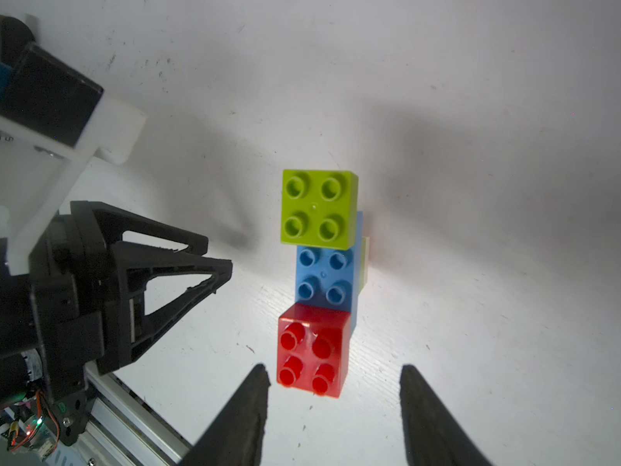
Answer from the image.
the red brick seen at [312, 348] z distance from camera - 11.0 cm
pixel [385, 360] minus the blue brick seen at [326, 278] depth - 7.6 cm
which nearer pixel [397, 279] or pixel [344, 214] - pixel [344, 214]
